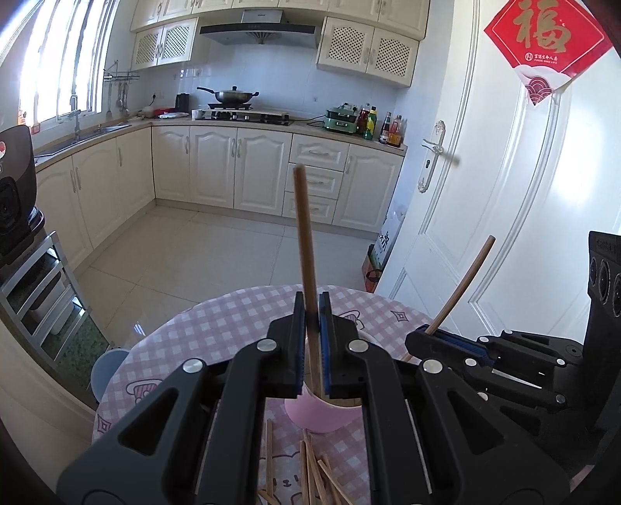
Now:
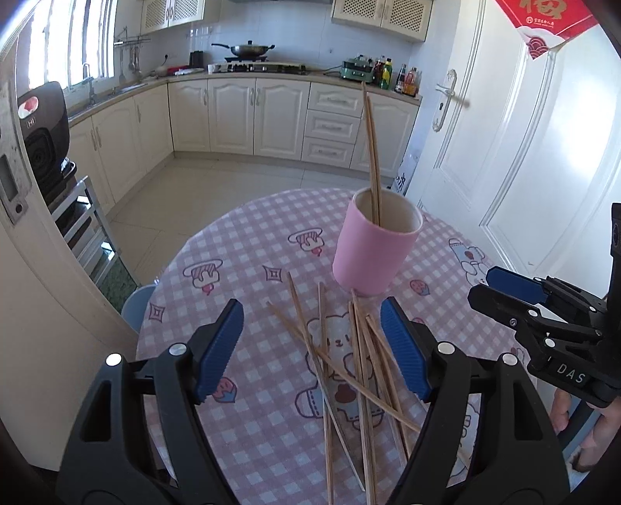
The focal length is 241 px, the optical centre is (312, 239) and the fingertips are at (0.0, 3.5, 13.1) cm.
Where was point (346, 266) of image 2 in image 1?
[299, 406]
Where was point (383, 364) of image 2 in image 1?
[334, 502]
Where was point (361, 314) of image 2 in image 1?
[312, 454]
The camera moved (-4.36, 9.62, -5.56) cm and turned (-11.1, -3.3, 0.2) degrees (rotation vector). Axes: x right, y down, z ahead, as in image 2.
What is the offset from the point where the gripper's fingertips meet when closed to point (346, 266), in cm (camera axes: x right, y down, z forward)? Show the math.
In image 1: (299, 406)
Lens distortion: too large to triangulate
Depth: about 27.3 cm
Right of the camera = (x - centre x) * depth / focal length = (346 - 312) * 27.3 / 241 = 3.9 cm
Down from the camera = (y - centre y) * depth / focal length = (266 - 239) * 27.3 / 241 = 3.1 cm
Offset = (right, down, depth) - fingertips = (3.9, 3.1, 27.3) - (0.0, 3.5, 13.1) = (3.9, -0.4, 14.2) cm
Between the fingers? no
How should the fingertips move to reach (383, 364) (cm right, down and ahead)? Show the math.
In image 1: (334, 502)
Lens distortion: too large to triangulate
Depth: about 22.4 cm
Right of the camera: about 7.6 cm
Down from the camera: about 13.4 cm
Offset = (right, down, depth) - fingertips = (7.6, 13.4, 22.4) - (0.0, 3.5, 13.1) = (7.6, 9.9, 9.3) cm
Between the fingers? no
